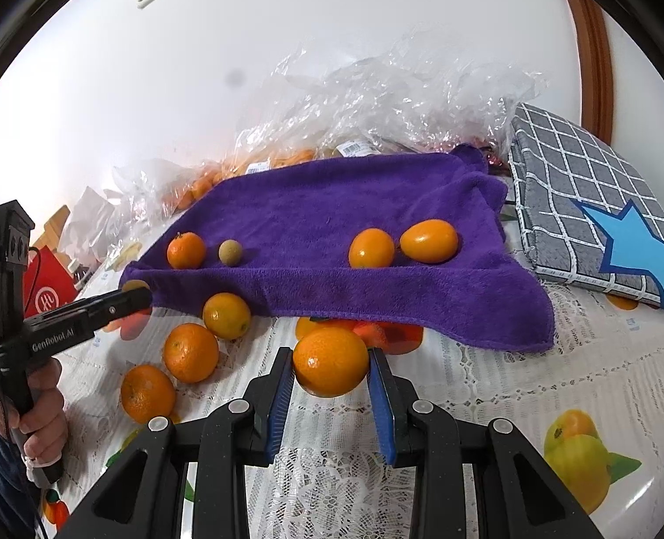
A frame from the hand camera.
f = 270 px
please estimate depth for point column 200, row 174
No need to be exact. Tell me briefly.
Close to 44 centimetres.
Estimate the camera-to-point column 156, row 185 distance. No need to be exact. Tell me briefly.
The depth is 38 centimetres.
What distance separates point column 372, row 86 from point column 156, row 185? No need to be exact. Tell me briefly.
My estimate is 39 centimetres.
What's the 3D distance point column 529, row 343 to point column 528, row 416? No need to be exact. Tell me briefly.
~4 centimetres
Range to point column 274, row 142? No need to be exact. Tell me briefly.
It's roughly 42 centimetres from the lens.
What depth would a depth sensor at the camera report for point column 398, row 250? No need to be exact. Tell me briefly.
21 centimetres, roughly.
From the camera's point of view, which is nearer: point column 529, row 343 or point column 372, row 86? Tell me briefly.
Point column 529, row 343, it seems.
